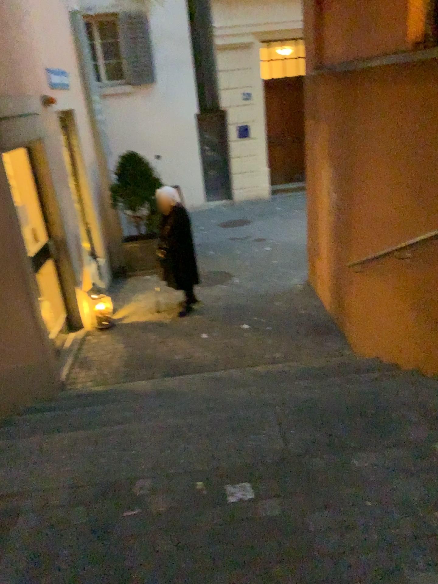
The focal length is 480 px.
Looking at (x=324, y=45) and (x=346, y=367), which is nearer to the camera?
(x=346, y=367)

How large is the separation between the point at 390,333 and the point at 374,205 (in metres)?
0.93

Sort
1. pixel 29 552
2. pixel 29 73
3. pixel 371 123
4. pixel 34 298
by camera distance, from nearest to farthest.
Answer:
pixel 29 552, pixel 371 123, pixel 34 298, pixel 29 73

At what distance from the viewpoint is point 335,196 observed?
452cm

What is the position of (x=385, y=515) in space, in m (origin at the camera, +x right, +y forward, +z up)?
(0.58, 1.68, -0.80)

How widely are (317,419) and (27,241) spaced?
121 inches

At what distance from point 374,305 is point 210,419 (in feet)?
6.35

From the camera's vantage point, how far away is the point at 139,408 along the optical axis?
273cm

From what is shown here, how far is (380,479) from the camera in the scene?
6.08ft

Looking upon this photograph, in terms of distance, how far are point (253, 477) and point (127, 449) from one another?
599mm

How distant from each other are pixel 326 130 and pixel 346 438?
133 inches

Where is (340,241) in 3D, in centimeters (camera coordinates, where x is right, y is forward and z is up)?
(113, 450, 41)

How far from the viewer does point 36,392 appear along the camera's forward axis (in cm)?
378

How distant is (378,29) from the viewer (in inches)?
134

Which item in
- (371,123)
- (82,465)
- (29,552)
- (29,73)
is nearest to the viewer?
(29,552)

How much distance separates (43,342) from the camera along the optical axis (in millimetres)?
3971

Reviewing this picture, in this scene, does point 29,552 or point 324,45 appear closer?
point 29,552

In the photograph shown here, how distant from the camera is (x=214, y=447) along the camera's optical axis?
83.9 inches

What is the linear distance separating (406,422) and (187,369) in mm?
2446

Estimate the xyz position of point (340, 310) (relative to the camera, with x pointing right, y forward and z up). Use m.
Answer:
(1.19, 4.73, -0.24)

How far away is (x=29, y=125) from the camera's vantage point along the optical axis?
13.7 feet

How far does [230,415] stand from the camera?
2367 mm

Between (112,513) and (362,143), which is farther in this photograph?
(362,143)
